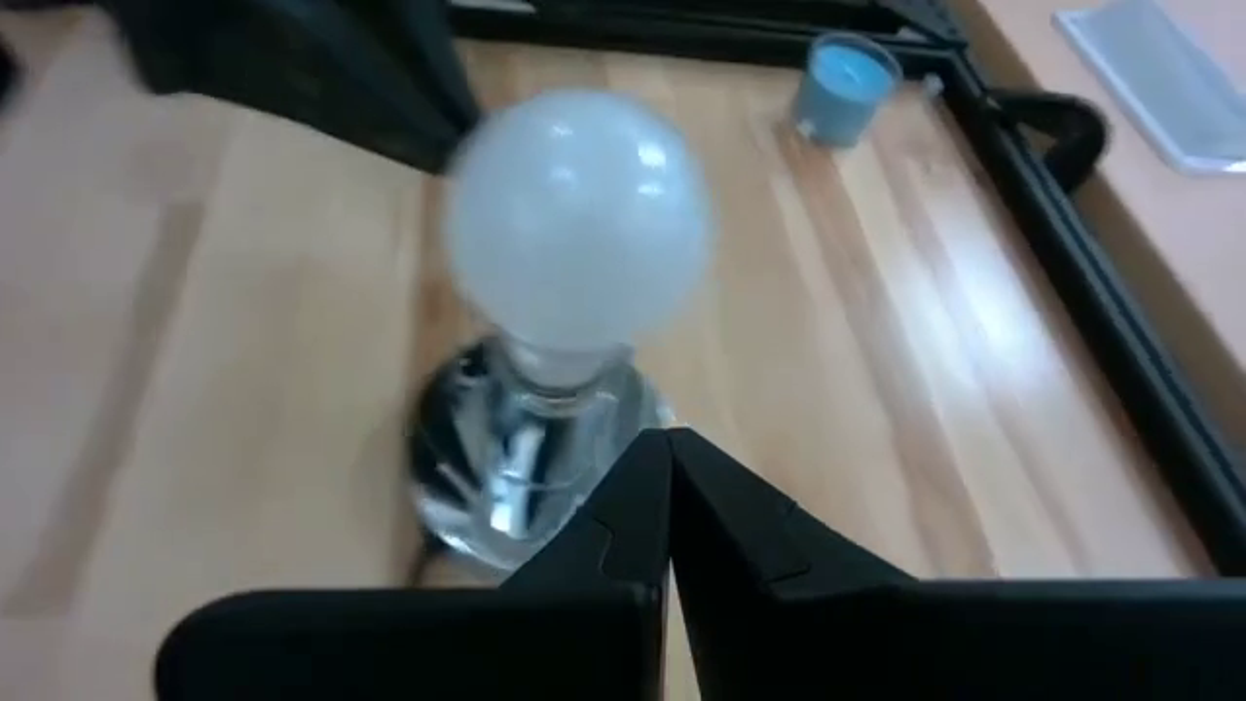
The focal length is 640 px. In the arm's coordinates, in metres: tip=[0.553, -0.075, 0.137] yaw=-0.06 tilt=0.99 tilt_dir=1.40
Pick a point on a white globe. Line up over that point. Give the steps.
White globe: at (526, 242)
Where the gripper would land: (587, 623)
Error right in the picture ≈ -0.029 m
Error up in the picture ≈ 0.038 m
Picture right, in the arm's axes = (cos(yaw), sin(yaw)) = (cos(-0.06), sin(-0.06)) = (0.998, -0.060)
Picture up, in the arm's axes = (-sin(yaw), cos(yaw)) = (0.060, 0.998)
Move = error right × picture right + error up × picture up = -0.029 × (0.998, -0.060) + 0.038 × (0.060, 0.998) = (-0.027, 0.040) m
Target = tip + move = (0.553, -0.075) + (-0.027, 0.040) = (0.526, -0.035) m
Length of the move = √((-0.027)² + 0.040²) = 0.048 m
Lined up already (within 0.02 m)? 0.048 ≥ 0.02, so no
